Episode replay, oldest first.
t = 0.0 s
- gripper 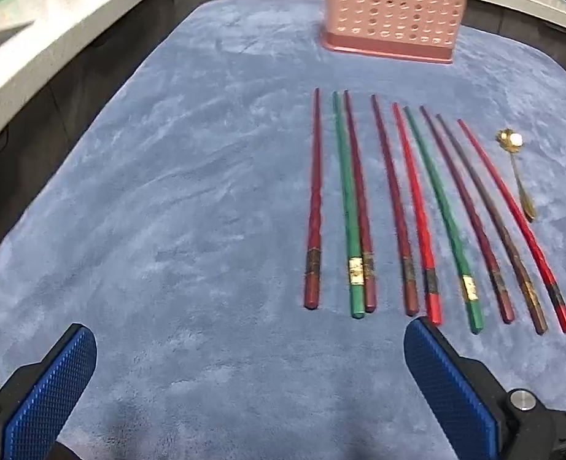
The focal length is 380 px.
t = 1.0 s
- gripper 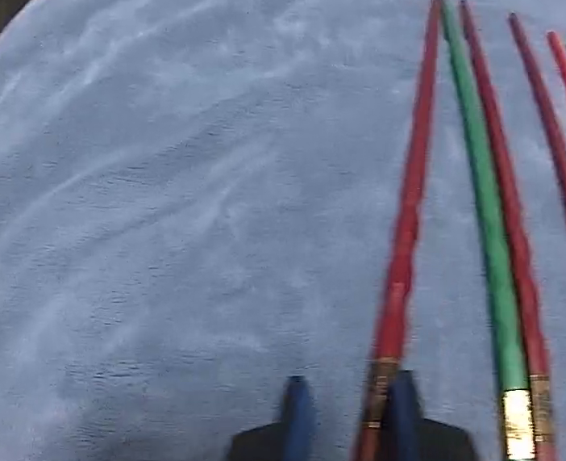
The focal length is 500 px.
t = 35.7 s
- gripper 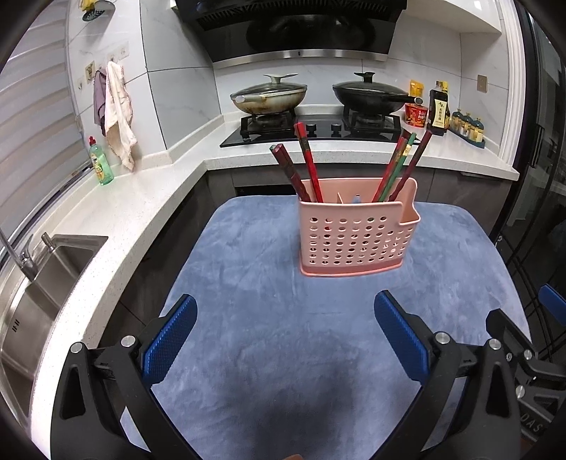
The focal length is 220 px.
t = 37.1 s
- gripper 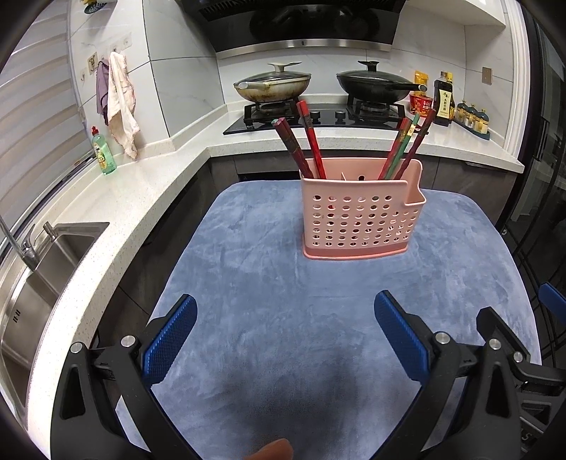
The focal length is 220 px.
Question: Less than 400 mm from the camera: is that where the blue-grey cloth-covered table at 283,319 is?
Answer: yes

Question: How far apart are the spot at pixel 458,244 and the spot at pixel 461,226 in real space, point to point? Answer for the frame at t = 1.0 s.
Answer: roughly 8 mm

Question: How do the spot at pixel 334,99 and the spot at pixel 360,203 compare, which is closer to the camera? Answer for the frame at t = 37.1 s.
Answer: the spot at pixel 360,203

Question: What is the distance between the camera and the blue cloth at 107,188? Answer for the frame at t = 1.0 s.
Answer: roughly 164 mm

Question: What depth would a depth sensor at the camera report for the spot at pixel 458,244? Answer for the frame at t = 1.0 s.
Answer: roughly 153 mm

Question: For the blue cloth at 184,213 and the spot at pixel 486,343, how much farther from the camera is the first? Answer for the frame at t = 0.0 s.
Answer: roughly 55 mm

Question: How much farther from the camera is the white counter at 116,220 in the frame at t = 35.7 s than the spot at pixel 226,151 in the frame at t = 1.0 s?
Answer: 275 mm

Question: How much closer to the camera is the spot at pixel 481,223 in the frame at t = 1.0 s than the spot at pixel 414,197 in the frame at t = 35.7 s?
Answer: 138 mm

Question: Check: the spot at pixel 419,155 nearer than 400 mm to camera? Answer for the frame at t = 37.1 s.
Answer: no

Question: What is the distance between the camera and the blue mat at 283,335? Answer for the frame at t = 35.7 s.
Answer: roughly 275 mm

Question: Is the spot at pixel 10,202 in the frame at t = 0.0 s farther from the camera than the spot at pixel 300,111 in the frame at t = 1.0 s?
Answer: yes

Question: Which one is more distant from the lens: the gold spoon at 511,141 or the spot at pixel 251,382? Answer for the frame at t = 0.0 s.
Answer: the gold spoon at 511,141

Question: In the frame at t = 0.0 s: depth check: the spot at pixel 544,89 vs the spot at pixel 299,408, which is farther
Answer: the spot at pixel 544,89

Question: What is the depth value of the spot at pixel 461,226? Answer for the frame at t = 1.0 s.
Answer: roughly 157 mm

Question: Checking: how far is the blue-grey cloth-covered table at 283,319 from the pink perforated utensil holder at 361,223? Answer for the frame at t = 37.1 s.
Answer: roughly 167 mm

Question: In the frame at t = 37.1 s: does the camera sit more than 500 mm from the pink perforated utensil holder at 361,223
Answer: no

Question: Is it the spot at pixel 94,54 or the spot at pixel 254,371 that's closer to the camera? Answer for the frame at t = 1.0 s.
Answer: the spot at pixel 254,371

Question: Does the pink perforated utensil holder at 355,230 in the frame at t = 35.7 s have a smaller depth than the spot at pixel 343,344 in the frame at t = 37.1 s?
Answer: no

